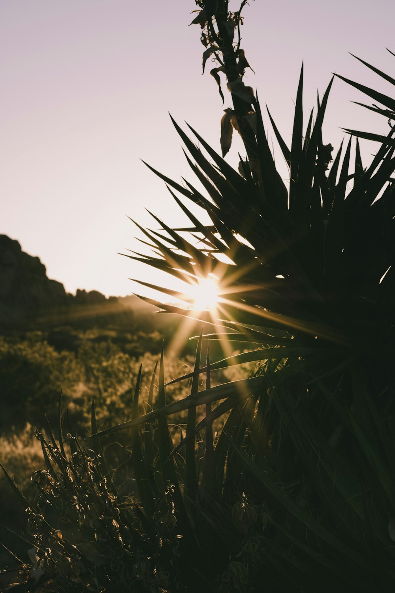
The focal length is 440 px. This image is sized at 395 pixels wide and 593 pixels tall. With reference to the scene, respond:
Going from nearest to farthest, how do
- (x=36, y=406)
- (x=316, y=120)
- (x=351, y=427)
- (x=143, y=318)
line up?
(x=351, y=427) < (x=316, y=120) < (x=36, y=406) < (x=143, y=318)

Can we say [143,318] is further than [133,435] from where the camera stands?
Yes

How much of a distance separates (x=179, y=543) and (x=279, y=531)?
57cm

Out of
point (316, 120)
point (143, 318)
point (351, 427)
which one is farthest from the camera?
point (143, 318)

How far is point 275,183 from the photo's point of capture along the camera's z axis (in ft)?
8.14

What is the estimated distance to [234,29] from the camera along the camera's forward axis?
2455mm

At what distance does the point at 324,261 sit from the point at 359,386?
26.1 inches

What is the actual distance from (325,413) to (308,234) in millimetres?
966

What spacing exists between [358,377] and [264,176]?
3.84 feet

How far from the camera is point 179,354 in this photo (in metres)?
30.2

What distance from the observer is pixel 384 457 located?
214cm

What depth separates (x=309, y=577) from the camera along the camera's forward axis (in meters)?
1.88

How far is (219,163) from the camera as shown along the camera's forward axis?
2395 millimetres

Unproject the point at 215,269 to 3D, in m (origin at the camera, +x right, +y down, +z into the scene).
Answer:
(0.10, -0.15, 2.40)

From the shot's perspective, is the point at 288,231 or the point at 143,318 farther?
the point at 143,318

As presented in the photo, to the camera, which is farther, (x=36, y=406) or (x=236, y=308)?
(x=36, y=406)

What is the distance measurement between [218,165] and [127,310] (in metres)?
58.5

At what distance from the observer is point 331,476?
2016mm

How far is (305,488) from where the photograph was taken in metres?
2.16

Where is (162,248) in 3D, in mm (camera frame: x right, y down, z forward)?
(-207, -280, 2578)

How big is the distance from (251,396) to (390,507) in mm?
912

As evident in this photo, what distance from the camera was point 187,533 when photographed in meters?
2.38

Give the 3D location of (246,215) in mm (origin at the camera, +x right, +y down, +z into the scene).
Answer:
(267, -438, 2391)
